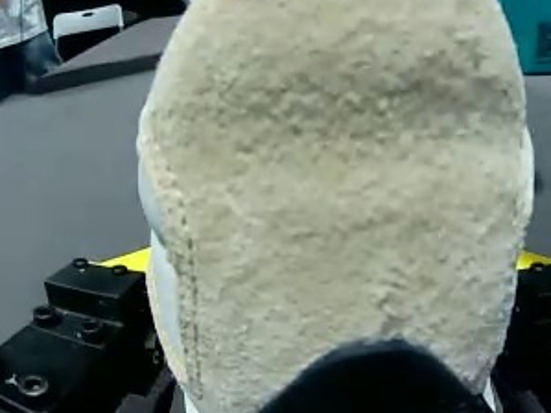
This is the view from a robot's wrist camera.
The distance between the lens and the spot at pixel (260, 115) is 5cm.
